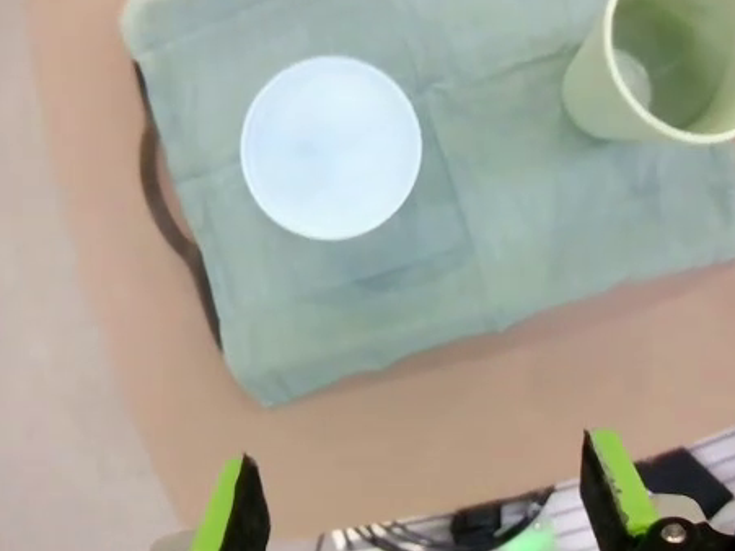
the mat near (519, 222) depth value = 0.391 m
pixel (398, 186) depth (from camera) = 0.373 m
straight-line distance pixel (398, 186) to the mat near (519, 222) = 0.087 m
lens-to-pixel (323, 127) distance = 0.373 m
